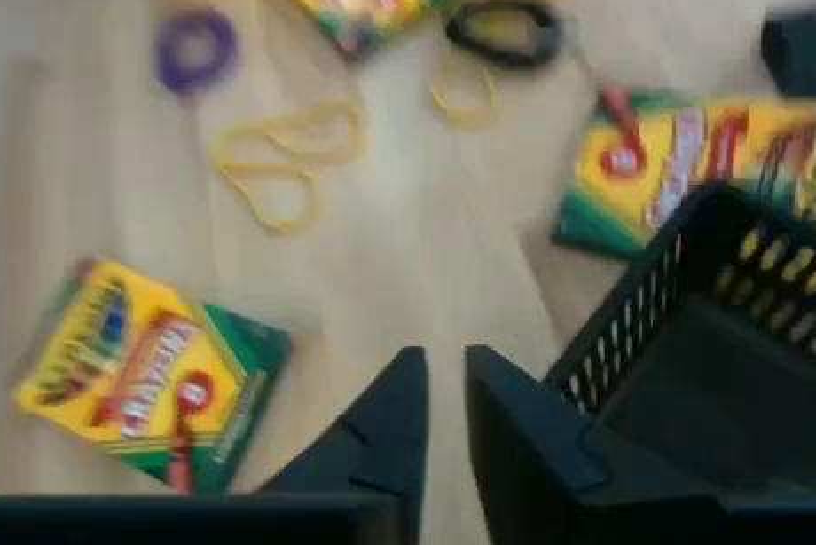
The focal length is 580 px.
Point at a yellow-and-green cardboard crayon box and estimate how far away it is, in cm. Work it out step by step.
Position in the image: (153, 371)
Edge pixels: (113, 454), (186, 300)
Span in the image = sqrt((186 - 113)**2 + (454 - 300)**2) = 170 px
Real span ~ 6.7 cm
Distance from the camera = focal length * real span / span in the image = 580 * 6.7 / 170 = 22.9 cm
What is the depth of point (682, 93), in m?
0.247
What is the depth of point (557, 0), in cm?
28.2
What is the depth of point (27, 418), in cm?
25.3
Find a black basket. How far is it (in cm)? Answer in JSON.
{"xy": [756, 460], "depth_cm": 18.8}
